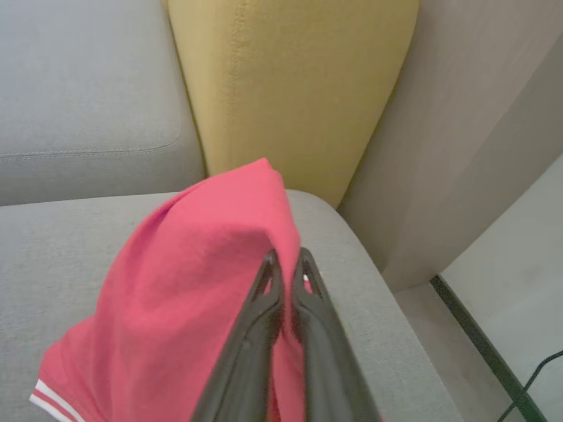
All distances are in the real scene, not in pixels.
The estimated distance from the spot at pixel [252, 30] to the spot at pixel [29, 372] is 426 mm.
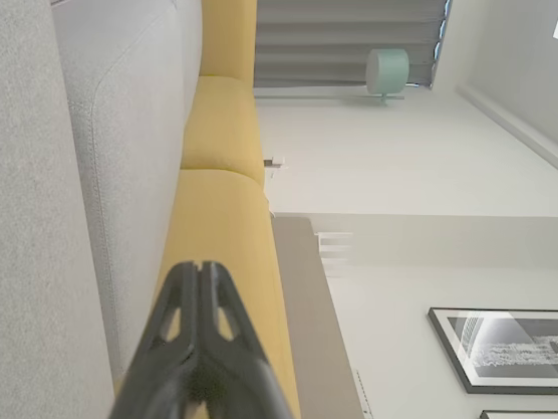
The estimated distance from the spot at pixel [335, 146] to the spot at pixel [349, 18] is 1325 mm.
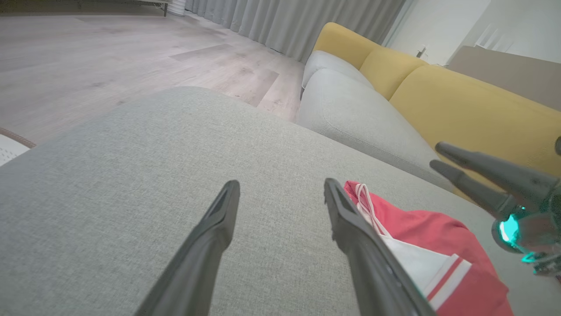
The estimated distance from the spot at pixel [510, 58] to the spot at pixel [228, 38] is 2813 mm.
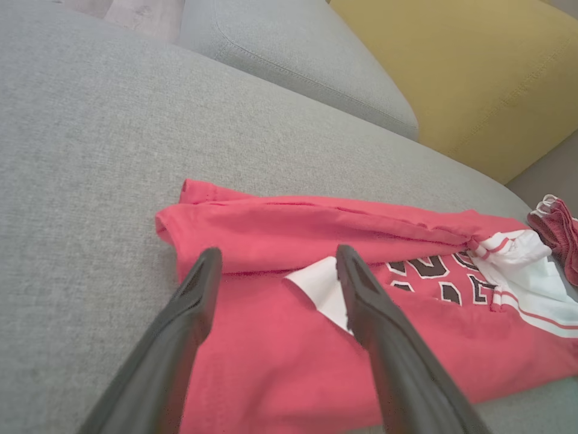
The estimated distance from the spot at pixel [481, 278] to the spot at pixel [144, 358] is 291 mm.
